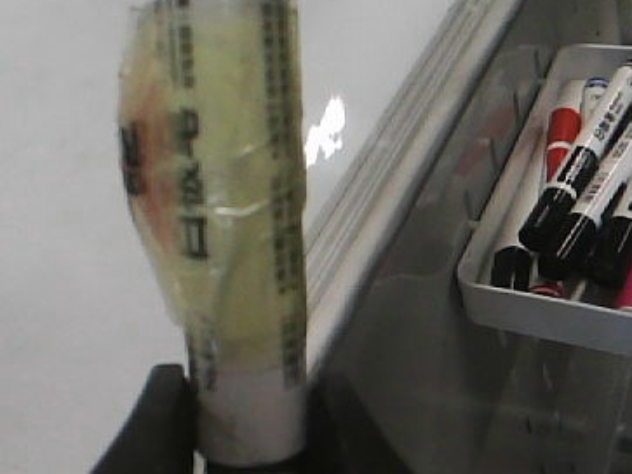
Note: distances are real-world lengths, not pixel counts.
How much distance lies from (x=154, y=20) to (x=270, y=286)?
0.104ft

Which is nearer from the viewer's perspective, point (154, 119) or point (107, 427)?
point (154, 119)

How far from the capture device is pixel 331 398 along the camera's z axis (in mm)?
105

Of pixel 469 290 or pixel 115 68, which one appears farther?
pixel 469 290

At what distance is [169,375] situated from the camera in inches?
4.30

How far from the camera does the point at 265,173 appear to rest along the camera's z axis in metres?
0.092

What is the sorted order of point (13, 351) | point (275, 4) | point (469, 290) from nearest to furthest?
point (275, 4), point (13, 351), point (469, 290)

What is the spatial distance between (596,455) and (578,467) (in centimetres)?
5.0

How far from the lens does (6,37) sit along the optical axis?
0.630 ft

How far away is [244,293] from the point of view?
9.6cm

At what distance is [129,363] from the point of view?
0.580ft

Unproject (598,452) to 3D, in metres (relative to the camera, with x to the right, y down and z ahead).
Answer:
(0.208, 0.159, 0.671)

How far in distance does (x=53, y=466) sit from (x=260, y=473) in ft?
0.243

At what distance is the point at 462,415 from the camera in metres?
0.426

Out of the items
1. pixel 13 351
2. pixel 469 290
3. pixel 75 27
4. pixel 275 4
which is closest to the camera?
pixel 275 4

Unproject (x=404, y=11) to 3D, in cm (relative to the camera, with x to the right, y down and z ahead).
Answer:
(2.8, -7.0, 26.7)

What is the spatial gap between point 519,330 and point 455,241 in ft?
0.159

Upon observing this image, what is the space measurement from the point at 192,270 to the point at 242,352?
1.1 cm

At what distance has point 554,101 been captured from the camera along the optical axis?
501mm

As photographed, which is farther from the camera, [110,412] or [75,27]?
[75,27]

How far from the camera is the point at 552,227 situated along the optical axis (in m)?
0.408

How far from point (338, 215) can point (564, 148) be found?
268 mm

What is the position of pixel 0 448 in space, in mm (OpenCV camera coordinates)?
(-58, 39, 158)
